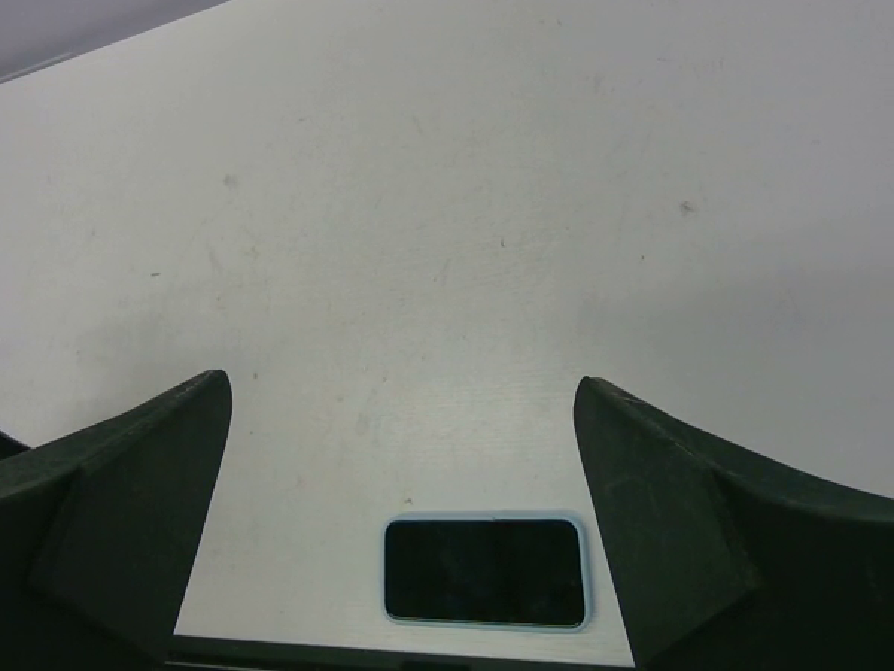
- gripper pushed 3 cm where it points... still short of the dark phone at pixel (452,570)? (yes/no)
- Yes
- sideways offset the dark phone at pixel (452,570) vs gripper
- Right: 3.1 cm
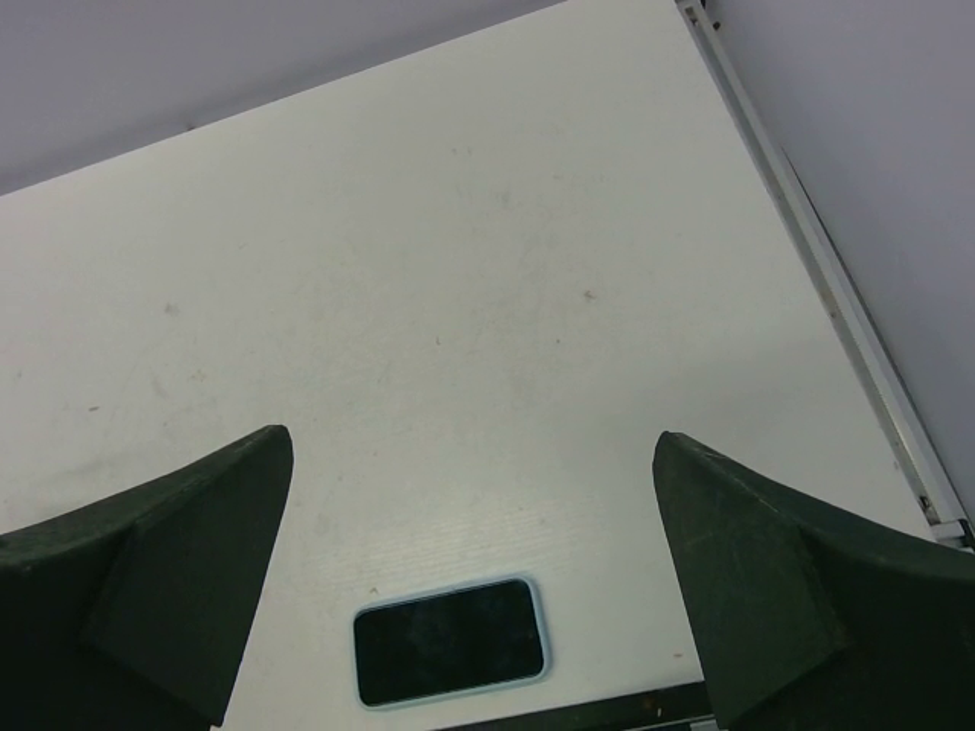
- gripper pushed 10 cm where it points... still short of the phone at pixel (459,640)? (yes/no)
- No
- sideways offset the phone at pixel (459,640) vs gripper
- Left: 1.6 cm
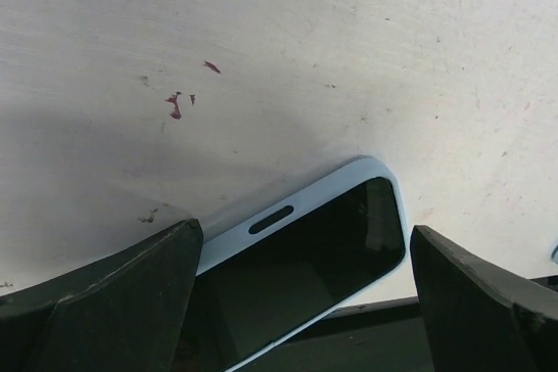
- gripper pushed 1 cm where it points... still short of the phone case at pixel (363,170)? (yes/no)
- Yes
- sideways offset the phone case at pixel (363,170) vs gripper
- Right: 2.3 cm
